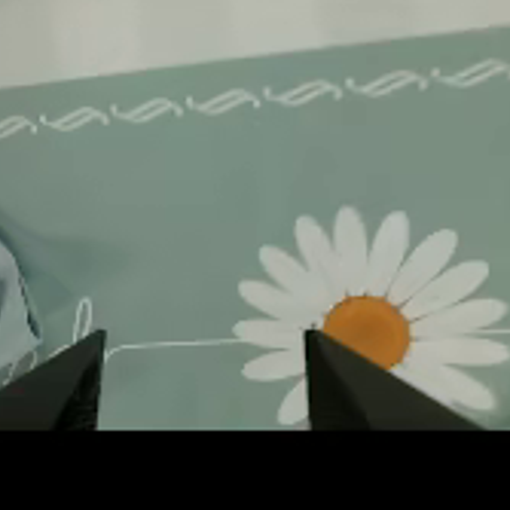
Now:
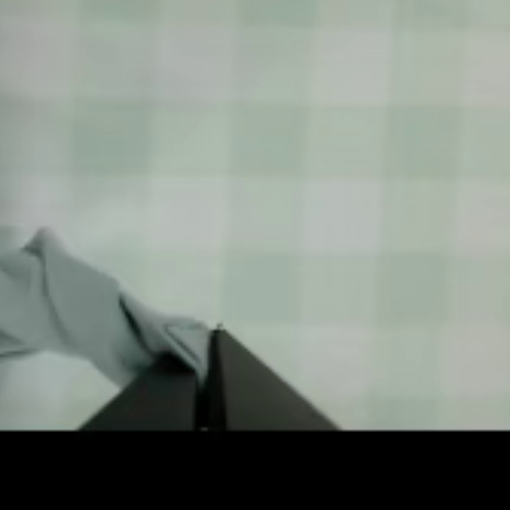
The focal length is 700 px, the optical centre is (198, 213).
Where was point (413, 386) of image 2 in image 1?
out of view
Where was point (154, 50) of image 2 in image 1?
out of view
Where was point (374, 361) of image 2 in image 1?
out of view
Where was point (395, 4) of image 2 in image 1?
out of view
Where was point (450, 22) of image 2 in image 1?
out of view
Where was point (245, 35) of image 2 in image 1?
out of view
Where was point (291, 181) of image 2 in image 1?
out of view
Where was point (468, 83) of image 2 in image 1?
out of view
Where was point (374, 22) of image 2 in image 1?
out of view
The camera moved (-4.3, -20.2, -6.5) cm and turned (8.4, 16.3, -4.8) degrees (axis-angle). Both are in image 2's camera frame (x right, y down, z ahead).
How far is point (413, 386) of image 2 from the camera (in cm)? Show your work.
Same point in image 1: out of view, so can't triangulate
Depth by eye ≈ 37.8 cm
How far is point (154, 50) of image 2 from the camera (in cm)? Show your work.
Same point in image 1: out of view, so can't triangulate
Depth by eye ≈ 35.0 cm
